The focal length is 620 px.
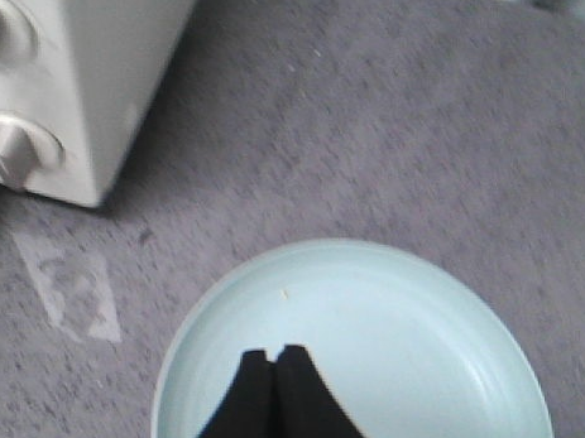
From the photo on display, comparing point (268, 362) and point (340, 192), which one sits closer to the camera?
point (268, 362)

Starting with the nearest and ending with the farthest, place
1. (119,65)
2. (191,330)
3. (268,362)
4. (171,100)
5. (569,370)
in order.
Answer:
1. (268,362)
2. (119,65)
3. (191,330)
4. (569,370)
5. (171,100)

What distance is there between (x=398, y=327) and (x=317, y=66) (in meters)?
0.21

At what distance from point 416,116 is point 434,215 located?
8.3 centimetres

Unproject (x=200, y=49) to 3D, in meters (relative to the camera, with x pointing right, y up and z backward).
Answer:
(-0.067, 0.122, -0.447)

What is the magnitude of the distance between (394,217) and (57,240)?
207 millimetres

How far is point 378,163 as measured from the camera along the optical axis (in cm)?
42.1

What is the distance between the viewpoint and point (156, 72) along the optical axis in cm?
36.4

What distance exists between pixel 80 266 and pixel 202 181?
0.09 meters

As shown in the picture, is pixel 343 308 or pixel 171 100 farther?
pixel 171 100

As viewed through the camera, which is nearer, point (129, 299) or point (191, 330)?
point (191, 330)

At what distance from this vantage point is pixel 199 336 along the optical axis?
32.3 cm

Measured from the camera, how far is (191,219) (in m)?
0.38

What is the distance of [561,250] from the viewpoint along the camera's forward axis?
1.347ft

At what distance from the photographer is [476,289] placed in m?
0.38

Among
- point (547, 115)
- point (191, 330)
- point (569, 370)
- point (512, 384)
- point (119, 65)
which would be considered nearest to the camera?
point (119, 65)

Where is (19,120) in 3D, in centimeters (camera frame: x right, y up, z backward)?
(-12.1, 4.4, -27.4)

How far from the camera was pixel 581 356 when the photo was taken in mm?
375

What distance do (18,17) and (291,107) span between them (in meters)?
0.24

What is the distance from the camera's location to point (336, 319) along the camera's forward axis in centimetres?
35.4

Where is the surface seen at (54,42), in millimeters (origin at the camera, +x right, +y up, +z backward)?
(-87, 65, -227)

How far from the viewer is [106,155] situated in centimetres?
31.5

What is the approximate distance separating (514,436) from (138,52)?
0.28m
